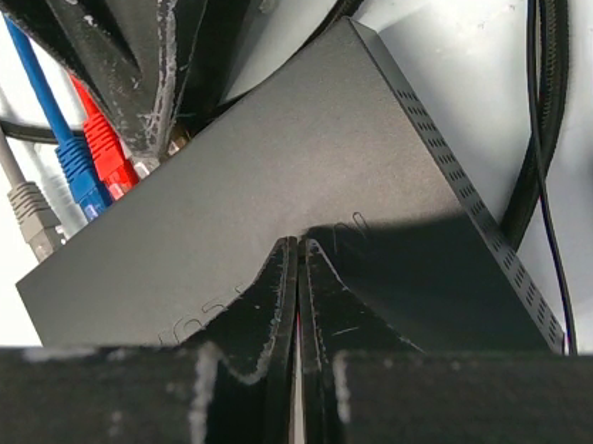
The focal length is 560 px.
How far would I have to move to get from the spot at (469,71) to the spot at (451,434) in a straight line in cm? Just the number. -> 13.6
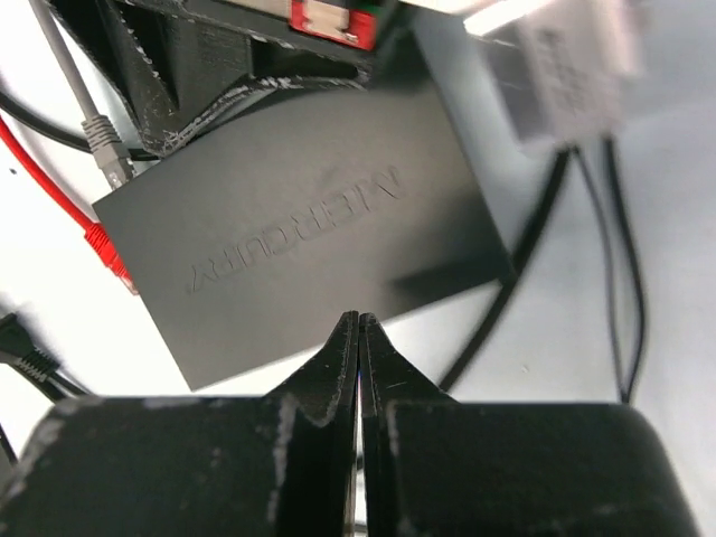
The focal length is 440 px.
How far would I have to move to get from the spot at (396,208) to the spot at (639,271) in a straight line in cm? Just the number. -> 10.1
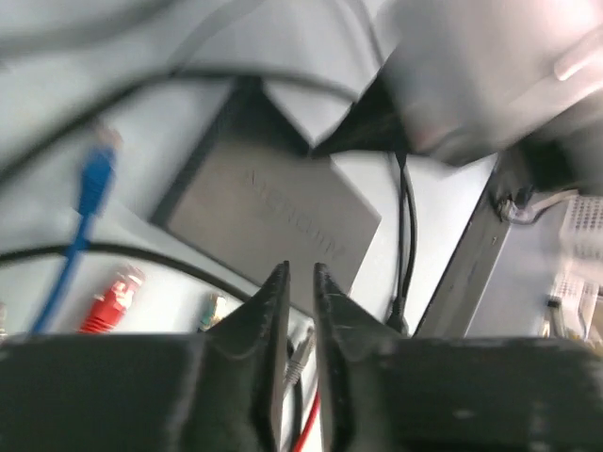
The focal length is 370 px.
How far would I have to move to get from the spot at (296,172) to the spot at (124,320) in a straight line in cm? Just the number. -> 13.7
